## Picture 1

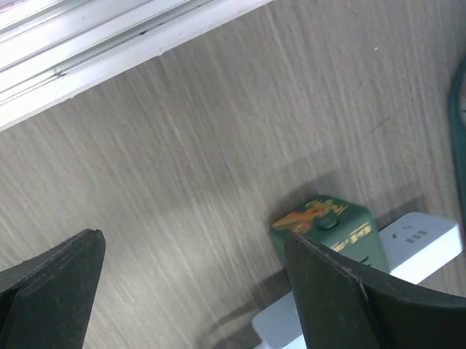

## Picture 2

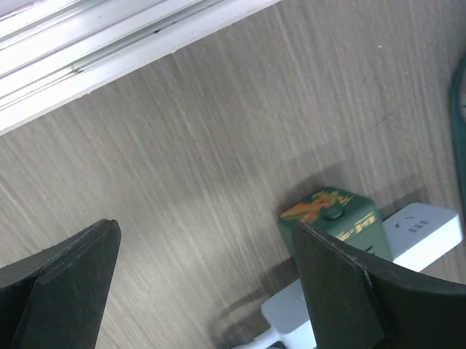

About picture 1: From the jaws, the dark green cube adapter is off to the right as seen in the photo.
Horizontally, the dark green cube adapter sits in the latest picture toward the right.
